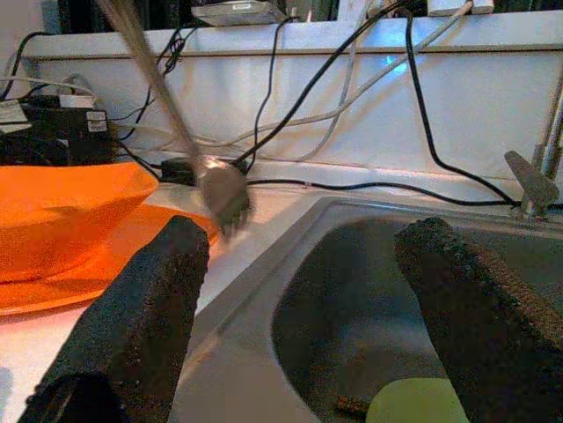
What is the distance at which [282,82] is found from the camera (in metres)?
0.54

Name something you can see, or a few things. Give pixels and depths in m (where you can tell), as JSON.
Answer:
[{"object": "sink", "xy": [353, 300]}, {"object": "blurred fork", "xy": [224, 194], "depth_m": 0.195}]

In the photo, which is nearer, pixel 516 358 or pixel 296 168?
pixel 516 358

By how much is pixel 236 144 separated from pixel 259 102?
0.08m

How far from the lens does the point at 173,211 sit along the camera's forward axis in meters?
0.39

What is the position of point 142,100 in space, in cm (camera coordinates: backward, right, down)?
(-64.7, -25.7, -20.1)

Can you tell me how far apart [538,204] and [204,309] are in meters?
0.40

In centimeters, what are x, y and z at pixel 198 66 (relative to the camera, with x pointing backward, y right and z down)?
(-59.2, -13.9, -24.0)

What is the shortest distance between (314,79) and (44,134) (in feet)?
1.49

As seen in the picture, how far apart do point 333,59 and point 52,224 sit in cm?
37.6

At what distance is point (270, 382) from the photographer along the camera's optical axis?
0.17 metres

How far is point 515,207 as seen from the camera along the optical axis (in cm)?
45.8

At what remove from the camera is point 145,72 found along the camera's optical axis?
14.3 centimetres

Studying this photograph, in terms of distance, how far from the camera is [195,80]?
0.60 meters

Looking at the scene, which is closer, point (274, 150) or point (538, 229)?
point (538, 229)

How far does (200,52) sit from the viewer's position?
56.9 cm

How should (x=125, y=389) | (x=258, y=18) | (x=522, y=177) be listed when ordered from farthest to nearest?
(x=258, y=18) > (x=522, y=177) > (x=125, y=389)

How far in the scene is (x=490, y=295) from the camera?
68mm
